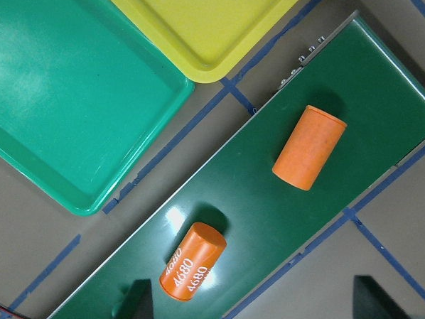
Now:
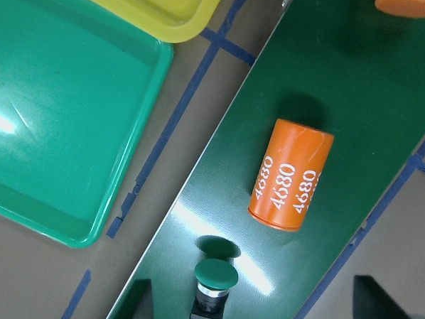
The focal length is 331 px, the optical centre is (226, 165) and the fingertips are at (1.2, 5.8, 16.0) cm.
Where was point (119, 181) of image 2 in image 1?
[126, 172]
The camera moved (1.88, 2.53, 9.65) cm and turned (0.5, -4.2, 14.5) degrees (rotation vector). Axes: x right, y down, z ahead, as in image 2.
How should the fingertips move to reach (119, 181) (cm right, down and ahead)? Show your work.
In image 1: (126, 172)
Lens distortion: small
Corrected for the turn = (126, 172) rotated by (-0.5, 4.2, -14.5) degrees = (157, 196)
Shift in x = 157 − 119 = 38 px
Pixels from centre = 157 − 226 = -69 px
Depth = (focal length × move right − pixels from centre × move ahead) ÷ shift = (331 × 1.88 − (-69) × 9.65) ÷ 38 = (622.28 − (-665.85)) ÷ 38 = 1288.13 ÷ 38 = 33.9 cm
Right of the camera = (x − centre x) × depth ÷ focal length = (119 − 226) × 33.9 ÷ 331 = -11.0 cm
Down from the camera = (y − centre y) × depth ÷ focal length = (181 − 165) × 33.9 ÷ 331 = 1.6 cm
From the fingertips = (right, down, depth) − fingertips = (-11.0, 1.6, 33.9) − (1.2, 5.8, 16.0) = (-12.2, -4.2, 17.9) cm
Between the fingers? no
